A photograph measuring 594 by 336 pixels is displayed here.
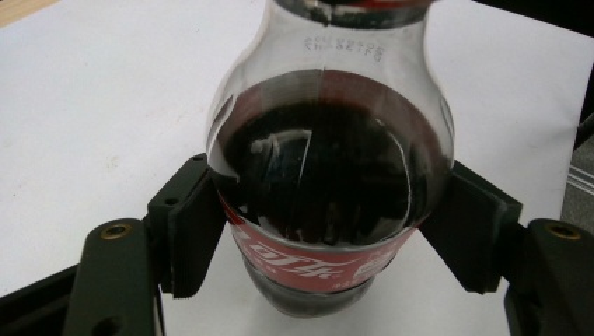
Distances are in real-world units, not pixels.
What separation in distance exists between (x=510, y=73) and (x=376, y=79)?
298 mm

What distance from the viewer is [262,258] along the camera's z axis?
8.6cm

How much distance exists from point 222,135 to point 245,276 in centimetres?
12.2

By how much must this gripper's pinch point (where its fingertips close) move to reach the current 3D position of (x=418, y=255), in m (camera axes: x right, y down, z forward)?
(0.066, 0.047, 0.075)

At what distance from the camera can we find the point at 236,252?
18.5 centimetres

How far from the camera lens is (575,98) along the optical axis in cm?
27.3

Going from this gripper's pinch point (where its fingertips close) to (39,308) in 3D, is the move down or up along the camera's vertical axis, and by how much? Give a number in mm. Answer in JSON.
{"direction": "down", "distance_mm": 21}

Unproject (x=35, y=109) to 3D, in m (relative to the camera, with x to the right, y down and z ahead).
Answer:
(-0.209, -0.047, 0.241)

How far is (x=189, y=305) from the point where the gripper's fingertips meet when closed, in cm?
11.2

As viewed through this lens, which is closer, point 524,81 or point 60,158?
point 60,158

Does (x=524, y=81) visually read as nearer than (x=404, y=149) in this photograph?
No

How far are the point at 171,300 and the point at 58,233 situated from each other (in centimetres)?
8.7

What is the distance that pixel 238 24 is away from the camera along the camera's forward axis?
0.315m

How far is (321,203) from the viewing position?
7.0cm

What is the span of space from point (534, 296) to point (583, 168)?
0.981 meters

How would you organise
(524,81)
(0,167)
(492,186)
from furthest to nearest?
1. (524,81)
2. (0,167)
3. (492,186)

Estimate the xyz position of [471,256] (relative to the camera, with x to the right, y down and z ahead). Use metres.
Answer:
(0.048, 0.024, 0.082)

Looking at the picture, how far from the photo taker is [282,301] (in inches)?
4.97

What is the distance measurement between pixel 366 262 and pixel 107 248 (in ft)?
0.201

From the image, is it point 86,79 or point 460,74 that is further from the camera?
point 460,74

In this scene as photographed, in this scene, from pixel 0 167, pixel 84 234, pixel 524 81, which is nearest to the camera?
pixel 84 234

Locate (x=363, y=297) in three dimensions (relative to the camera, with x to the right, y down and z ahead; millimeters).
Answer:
(38, 74, 174)

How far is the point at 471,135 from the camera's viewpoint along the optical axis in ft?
0.803

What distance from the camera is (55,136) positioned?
0.747ft

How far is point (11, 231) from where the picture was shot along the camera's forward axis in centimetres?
18.7

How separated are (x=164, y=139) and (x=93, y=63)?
12.0cm

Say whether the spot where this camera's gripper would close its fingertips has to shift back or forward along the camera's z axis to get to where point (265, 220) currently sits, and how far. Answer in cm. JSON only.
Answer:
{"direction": "back", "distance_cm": 4.1}
